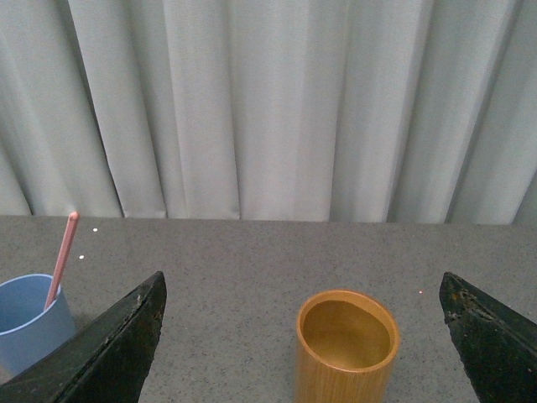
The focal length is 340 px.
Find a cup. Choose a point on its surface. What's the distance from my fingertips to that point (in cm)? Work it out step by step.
Where the fingertips would meet: pixel (295, 280), depth: about 10.0 cm
Cup: pixel (347, 333), depth: about 32.2 cm
Ahead = object depth - fingertip depth = 32.2 - 10.0 = 22.2 cm
Right of the fingertips: about 6.8 cm
Down from the fingertips: about 10.1 cm
Total distance = sqrt(ahead^2 + right^2 + down^2) = sqrt(22.2^2 + 6.8^2 + 10.1^2) = 25.3 cm
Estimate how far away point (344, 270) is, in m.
0.512
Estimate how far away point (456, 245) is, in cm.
56.7
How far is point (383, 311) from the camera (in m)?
0.286
